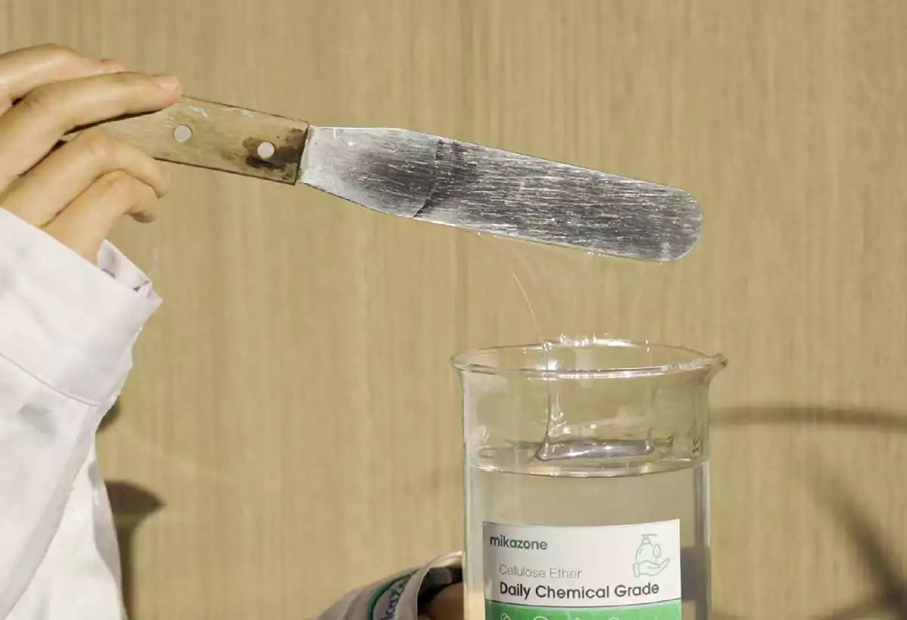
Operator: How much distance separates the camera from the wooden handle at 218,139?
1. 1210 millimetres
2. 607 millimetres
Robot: 2. 607 millimetres
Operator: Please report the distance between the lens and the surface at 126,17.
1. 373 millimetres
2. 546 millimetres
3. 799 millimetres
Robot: 3. 799 millimetres
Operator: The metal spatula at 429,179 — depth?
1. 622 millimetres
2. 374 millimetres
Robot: 1. 622 millimetres
